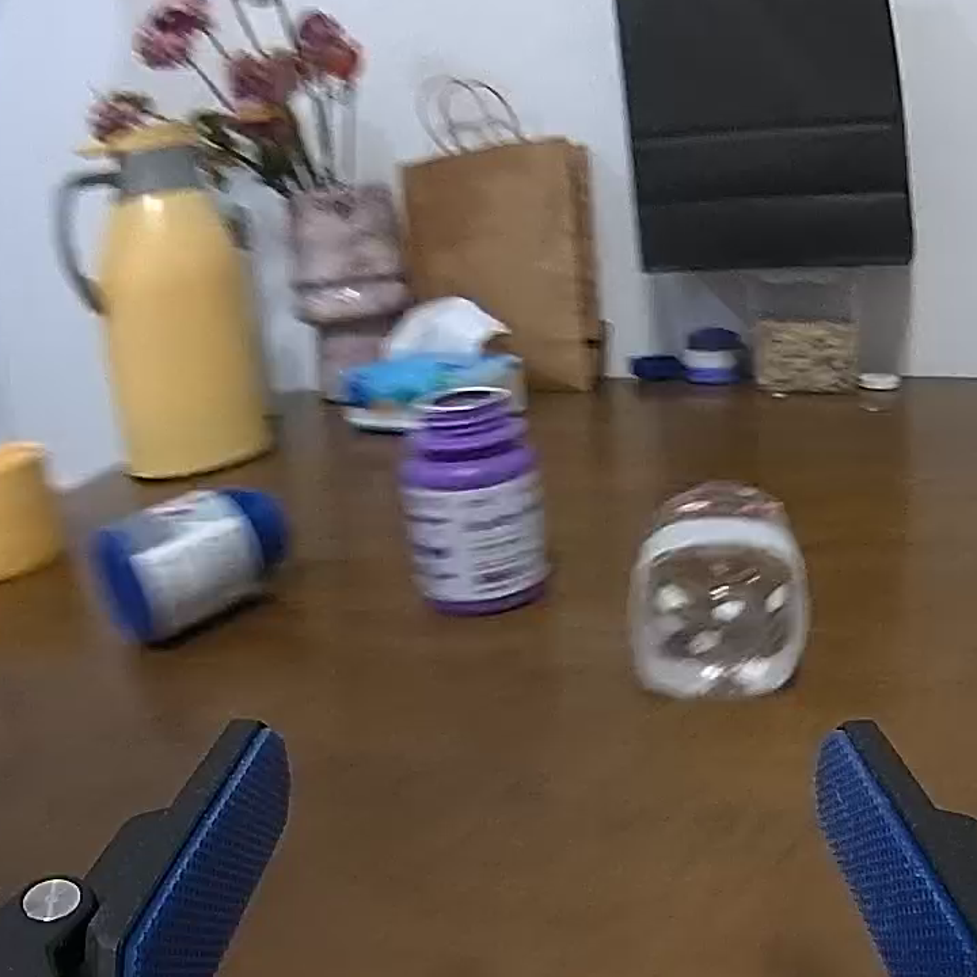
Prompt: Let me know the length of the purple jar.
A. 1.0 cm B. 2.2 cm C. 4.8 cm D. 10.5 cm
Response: D

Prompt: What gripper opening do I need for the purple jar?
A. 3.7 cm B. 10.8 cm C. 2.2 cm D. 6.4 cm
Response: D

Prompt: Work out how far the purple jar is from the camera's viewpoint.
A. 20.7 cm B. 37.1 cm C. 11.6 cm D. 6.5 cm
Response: B

